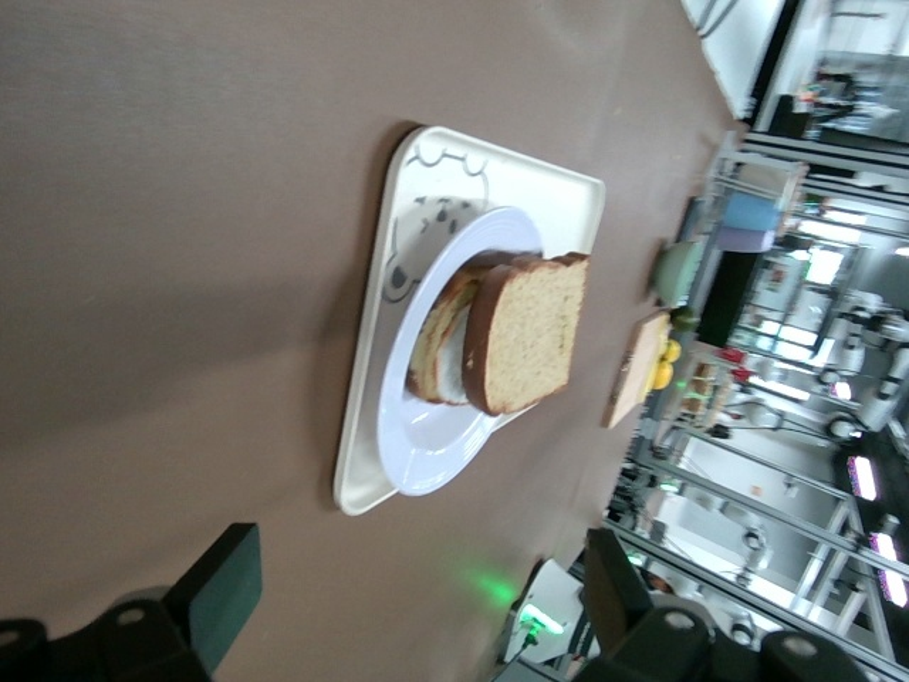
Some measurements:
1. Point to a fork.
I'd need a view that shows the fork, and this one doesn't.
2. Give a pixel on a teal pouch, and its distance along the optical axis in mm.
This image doesn't seem to have a teal pouch in it.
